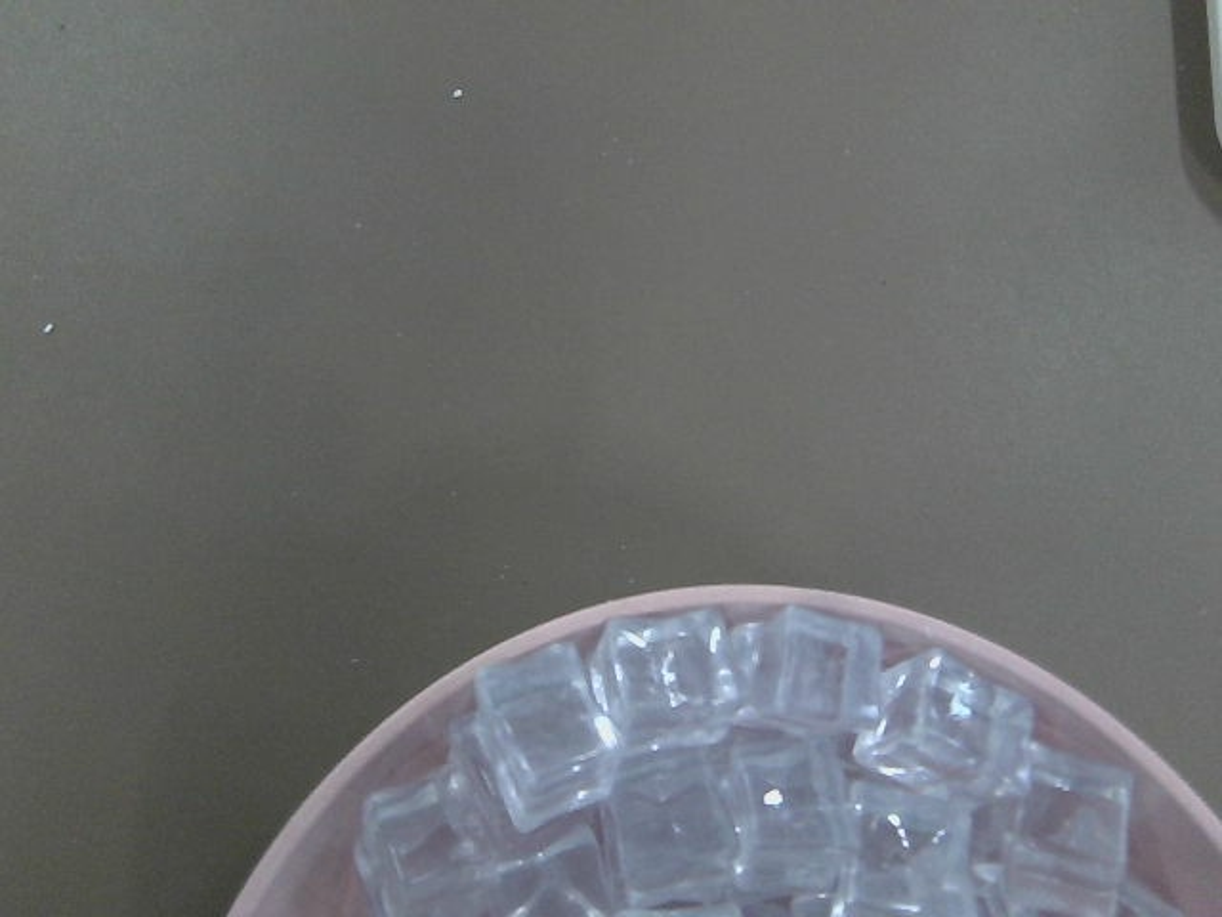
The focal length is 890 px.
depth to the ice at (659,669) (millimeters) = 169
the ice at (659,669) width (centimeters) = 2.7
